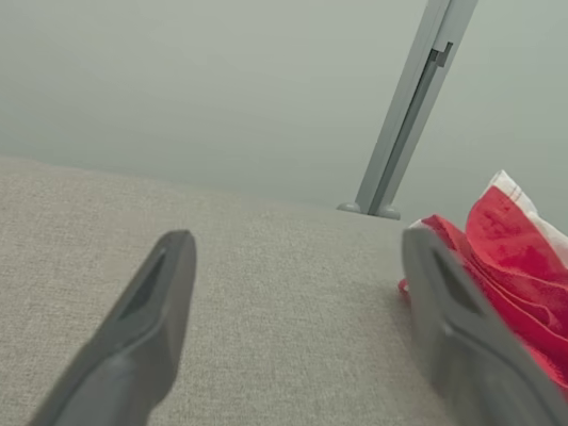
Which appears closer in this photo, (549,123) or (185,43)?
(185,43)

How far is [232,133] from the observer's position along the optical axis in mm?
711

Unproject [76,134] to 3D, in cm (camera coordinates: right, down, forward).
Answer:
(-26.5, -10.0, 68.0)

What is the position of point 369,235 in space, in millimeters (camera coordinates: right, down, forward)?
(69, 19, 433)

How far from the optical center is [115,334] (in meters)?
0.081

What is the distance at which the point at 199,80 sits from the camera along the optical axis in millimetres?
665

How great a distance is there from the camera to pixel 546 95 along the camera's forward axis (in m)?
0.748

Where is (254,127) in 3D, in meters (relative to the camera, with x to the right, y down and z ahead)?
(-0.041, -0.115, 0.710)

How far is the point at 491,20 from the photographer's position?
68.1 cm

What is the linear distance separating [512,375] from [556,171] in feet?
2.811

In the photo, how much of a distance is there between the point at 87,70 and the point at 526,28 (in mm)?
577

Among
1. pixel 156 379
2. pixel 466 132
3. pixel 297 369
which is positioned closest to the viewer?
pixel 156 379

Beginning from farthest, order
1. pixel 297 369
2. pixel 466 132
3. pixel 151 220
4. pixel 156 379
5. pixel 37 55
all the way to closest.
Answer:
1. pixel 466 132
2. pixel 37 55
3. pixel 151 220
4. pixel 297 369
5. pixel 156 379

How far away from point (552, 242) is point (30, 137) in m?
0.619

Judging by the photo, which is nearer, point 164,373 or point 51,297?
point 164,373

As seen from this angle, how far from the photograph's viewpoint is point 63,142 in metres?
0.682

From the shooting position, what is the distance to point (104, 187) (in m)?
0.403

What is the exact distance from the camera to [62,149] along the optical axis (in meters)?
0.688

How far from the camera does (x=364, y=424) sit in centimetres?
25.5

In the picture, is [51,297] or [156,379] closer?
[156,379]

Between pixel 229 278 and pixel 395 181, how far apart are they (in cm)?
51.4

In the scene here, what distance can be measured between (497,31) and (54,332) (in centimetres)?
65.9

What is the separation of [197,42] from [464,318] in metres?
0.618
